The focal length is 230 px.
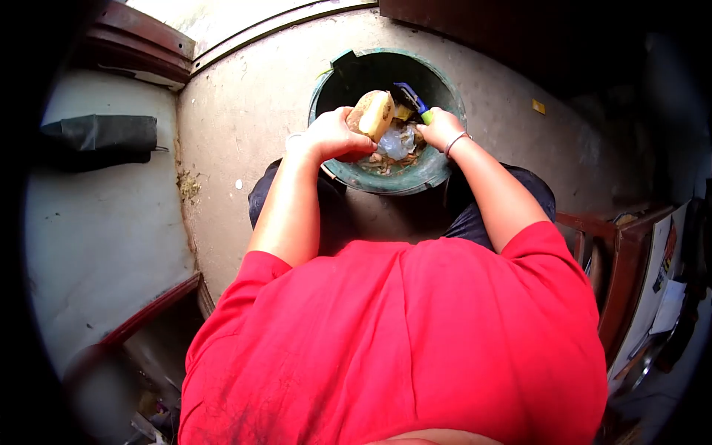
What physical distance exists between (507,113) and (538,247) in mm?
754

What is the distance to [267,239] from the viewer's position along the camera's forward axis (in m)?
0.248

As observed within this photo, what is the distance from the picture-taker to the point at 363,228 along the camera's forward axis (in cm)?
80.0

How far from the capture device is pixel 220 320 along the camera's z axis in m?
0.167

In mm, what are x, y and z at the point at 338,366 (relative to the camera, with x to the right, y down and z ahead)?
(-25, 96, 138)

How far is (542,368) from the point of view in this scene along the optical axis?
0.110 metres

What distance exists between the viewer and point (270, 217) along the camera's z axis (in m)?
0.259

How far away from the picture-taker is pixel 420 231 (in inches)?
32.62

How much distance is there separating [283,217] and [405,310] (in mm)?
173

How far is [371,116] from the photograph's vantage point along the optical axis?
322mm

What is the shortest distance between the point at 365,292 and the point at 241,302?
121 millimetres

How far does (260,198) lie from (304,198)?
90 mm

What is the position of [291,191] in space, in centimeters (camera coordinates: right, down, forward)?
(-10.1, -4.7, 26.4)

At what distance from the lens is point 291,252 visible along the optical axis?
0.835 ft

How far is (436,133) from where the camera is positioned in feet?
1.159

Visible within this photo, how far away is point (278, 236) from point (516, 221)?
304 mm

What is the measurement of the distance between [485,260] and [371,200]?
0.588 metres

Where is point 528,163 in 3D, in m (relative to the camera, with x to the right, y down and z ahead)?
(0.631, -0.269, 0.749)
